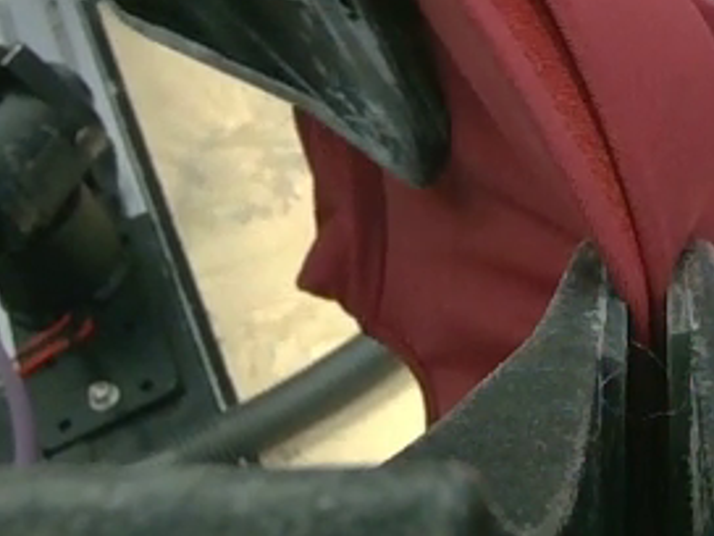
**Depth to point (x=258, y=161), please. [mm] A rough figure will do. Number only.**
699

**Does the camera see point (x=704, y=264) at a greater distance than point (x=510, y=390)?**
yes

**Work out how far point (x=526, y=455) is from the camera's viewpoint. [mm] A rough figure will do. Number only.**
81

